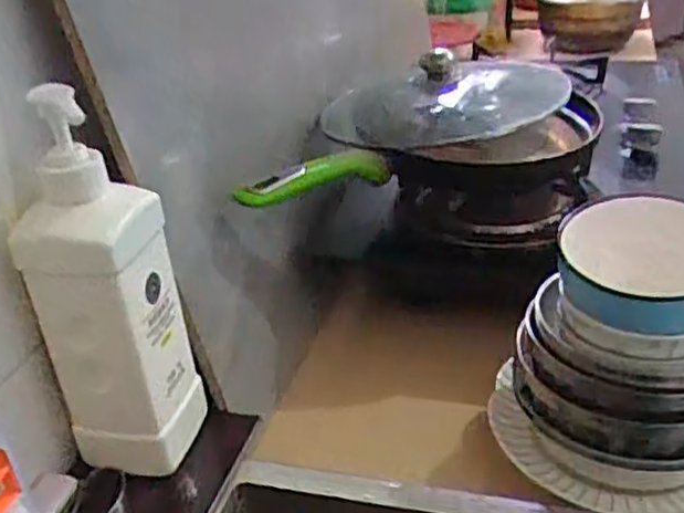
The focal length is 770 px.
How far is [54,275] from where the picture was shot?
490 millimetres

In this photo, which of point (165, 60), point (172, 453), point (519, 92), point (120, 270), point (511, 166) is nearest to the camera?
point (120, 270)

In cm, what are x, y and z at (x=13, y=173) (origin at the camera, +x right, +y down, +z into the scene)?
(-21.3, -5.4, 50.0)

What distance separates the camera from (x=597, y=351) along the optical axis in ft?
1.75

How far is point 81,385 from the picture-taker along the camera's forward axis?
0.55 m

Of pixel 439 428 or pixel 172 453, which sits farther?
pixel 439 428

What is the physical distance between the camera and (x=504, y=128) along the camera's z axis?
0.72m

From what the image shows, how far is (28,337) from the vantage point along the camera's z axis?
52.9 centimetres

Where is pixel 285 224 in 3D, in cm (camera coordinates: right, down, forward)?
(-5.3, -3.0, 73.0)

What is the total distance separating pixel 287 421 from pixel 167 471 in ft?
0.48

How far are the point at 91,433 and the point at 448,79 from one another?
1.621 ft

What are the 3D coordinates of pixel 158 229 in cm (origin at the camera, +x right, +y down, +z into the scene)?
(-12.8, -1.9, 53.7)

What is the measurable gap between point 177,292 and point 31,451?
0.15 m

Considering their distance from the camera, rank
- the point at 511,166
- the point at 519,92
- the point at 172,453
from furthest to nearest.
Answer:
the point at 519,92 > the point at 511,166 > the point at 172,453

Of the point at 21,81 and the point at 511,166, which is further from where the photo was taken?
the point at 511,166

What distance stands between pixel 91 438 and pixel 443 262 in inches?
13.77

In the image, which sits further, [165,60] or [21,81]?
[165,60]

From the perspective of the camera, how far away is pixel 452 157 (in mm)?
749

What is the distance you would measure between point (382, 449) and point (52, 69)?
41.0 centimetres

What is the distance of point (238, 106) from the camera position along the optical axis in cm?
73.1

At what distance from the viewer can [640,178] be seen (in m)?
0.96

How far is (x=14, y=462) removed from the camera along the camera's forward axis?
1.655ft

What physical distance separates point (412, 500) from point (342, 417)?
155mm
